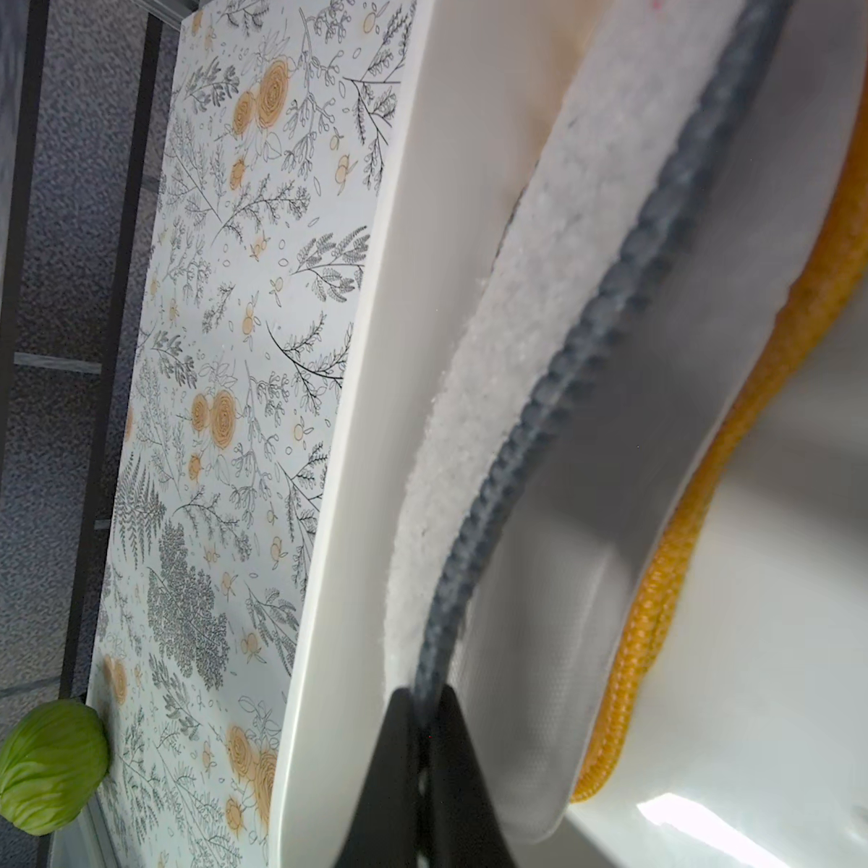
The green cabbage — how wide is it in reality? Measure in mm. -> 89mm.
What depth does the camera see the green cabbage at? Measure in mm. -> 431mm.
